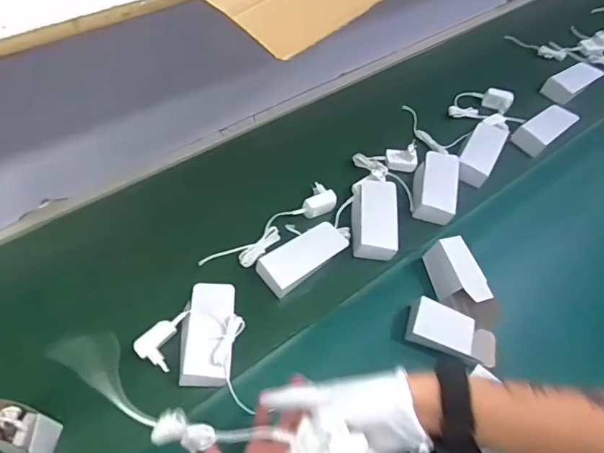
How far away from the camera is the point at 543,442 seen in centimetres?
37.1

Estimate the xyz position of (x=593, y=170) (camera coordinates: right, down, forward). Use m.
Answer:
(0.734, -0.141, 1.220)

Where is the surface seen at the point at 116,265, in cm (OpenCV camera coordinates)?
(-32.0, 6.8, 77.6)

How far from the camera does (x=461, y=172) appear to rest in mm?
929

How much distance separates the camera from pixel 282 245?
768 mm

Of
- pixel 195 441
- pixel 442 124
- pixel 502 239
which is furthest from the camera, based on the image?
pixel 502 239

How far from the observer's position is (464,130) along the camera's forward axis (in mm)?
1005

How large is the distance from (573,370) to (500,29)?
1.011 meters

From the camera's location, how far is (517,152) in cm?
106.0

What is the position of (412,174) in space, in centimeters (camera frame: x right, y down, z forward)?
(21.7, -10.3, 93.3)

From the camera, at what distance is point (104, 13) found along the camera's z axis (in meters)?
0.379

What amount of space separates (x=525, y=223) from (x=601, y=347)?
382 mm

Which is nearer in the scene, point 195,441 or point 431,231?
point 195,441

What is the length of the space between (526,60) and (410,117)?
0.426 metres

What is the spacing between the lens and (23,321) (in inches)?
26.71

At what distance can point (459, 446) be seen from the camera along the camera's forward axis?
37.3cm

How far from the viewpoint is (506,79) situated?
45.71 inches

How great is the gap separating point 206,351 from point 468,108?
32.02 inches

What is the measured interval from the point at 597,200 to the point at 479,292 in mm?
709

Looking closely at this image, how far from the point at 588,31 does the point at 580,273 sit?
27.53 inches

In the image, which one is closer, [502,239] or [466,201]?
[466,201]

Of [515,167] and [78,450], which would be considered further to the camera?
[515,167]

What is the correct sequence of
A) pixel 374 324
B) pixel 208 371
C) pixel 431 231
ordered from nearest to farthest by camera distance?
pixel 208 371 → pixel 374 324 → pixel 431 231
